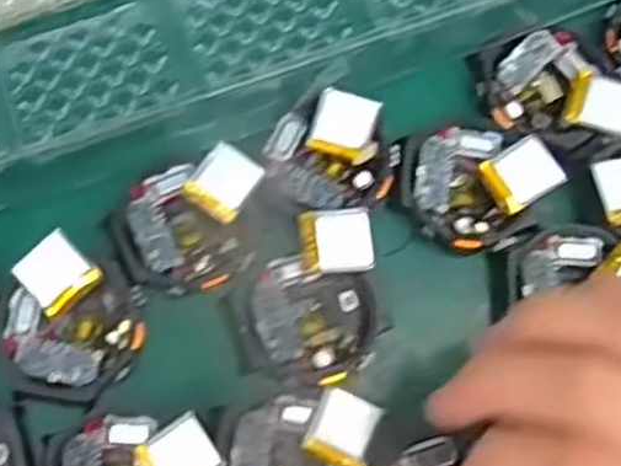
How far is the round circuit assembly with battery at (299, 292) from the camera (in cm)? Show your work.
Edge pixels: (310, 211), (310, 384)
Real size ≈ 6.0 cm
Size in pixels = 384 - 211 = 173 px
Focal length ≈ 830 px
Distance from the camera = focal length * real size / size in pixels = 830 * 6.0 / 173 = 28.8 cm
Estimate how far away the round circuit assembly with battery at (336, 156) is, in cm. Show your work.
Edge pixels: (262, 151), (391, 151)
Real size ≈ 4.7 cm
Size in pixels = 391 - 262 = 129 px
Distance from the camera = focal length * real size / size in pixels = 830 * 4.7 / 129 = 30.2 cm
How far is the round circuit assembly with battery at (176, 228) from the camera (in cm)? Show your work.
Edge pixels: (106, 222), (256, 222)
Real size ≈ 5.3 cm
Size in pixels = 256 - 106 = 150 px
Distance from the camera = focal length * real size / size in pixels = 830 * 5.3 / 150 = 29.3 cm
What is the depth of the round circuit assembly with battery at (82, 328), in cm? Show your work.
Edge pixels: (62, 229), (62, 403)
Real size ≈ 5.9 cm
Size in pixels = 403 - 229 = 174 px
Distance from the camera = focal length * real size / size in pixels = 830 * 5.9 / 174 = 28.1 cm
